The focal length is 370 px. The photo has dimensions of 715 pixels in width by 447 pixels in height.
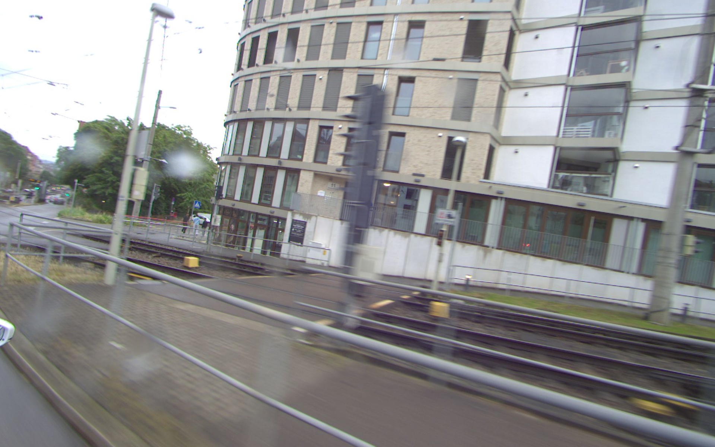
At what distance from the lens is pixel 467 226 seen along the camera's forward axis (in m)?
18.1

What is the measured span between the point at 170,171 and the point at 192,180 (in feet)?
27.1

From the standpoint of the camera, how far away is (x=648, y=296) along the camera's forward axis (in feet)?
46.4

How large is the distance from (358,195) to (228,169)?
74.6ft

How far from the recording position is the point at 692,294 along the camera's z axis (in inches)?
546

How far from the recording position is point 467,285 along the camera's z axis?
1337 centimetres

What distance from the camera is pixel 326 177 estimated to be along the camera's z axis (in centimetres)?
2133

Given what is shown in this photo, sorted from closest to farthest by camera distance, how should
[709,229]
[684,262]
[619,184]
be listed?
[684,262]
[709,229]
[619,184]

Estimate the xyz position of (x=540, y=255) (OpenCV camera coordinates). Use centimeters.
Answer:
(743, 87, 1507)

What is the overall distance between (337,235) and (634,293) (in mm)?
12471

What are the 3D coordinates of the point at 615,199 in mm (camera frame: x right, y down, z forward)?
(11415, -1472, 16379)

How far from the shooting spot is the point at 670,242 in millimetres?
11305

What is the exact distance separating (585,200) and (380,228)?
31.5ft

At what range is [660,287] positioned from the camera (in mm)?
11348

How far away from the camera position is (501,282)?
50.6 ft

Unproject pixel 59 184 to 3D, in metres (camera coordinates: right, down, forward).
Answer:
(-51.02, -8.02, 62.54)

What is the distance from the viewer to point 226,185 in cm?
2527

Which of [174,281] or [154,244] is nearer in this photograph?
[174,281]

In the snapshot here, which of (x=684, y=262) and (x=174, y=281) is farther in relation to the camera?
(x=684, y=262)

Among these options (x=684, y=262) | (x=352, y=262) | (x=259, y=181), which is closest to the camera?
(x=352, y=262)

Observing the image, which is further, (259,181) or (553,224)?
(553,224)

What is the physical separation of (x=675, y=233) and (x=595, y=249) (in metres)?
3.39

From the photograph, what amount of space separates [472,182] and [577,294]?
7129 mm
